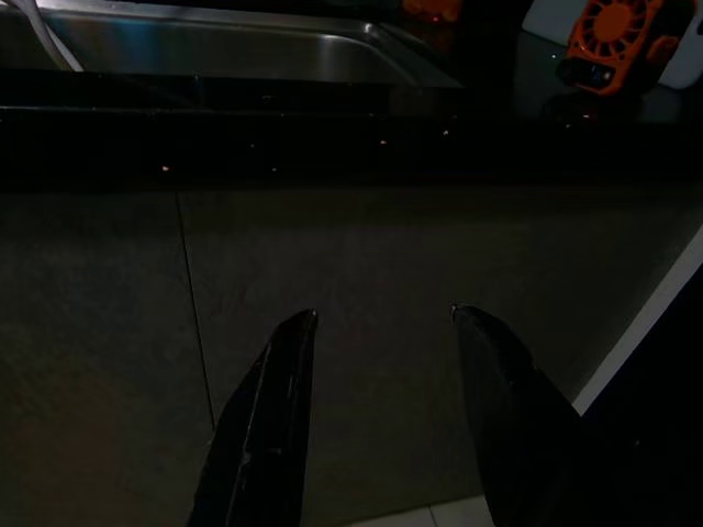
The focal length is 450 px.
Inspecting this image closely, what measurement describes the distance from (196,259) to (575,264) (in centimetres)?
39.7

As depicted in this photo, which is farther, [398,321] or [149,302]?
[398,321]

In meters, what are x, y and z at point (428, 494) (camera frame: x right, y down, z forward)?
(0.145, 0.438, 0.782)

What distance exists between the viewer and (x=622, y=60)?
36.8 centimetres

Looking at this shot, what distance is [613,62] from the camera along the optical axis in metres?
0.374

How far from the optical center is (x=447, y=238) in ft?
1.348

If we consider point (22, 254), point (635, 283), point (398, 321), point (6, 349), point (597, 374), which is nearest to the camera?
point (22, 254)

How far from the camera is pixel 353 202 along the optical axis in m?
0.361

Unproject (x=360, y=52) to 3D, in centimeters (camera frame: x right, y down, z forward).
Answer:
(1.8, -28.1, 62.0)

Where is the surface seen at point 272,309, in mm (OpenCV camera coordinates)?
(-70, 53, 408)

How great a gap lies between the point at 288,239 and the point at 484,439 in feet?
0.968

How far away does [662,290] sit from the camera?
51.7 cm

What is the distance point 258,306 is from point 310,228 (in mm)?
94

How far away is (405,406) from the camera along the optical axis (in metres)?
0.563

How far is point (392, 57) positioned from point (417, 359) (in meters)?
0.379

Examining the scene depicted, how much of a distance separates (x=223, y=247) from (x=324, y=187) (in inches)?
3.75

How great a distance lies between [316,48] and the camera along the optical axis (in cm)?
65.4

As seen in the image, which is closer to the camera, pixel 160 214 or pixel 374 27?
pixel 160 214

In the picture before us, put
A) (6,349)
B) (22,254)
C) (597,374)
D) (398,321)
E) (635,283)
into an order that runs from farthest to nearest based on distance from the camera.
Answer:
(597,374)
(635,283)
(398,321)
(6,349)
(22,254)

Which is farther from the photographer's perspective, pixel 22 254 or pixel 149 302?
pixel 149 302

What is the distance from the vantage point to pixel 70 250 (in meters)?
0.323

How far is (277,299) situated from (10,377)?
239 millimetres

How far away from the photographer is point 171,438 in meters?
0.484
